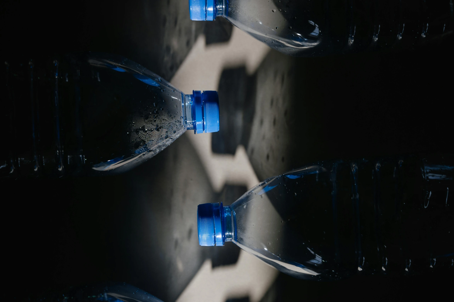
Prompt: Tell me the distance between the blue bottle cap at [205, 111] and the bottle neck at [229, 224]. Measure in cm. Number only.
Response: 8.7

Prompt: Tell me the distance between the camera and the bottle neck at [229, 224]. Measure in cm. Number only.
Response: 25.1

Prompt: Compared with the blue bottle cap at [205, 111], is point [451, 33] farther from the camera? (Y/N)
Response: Y

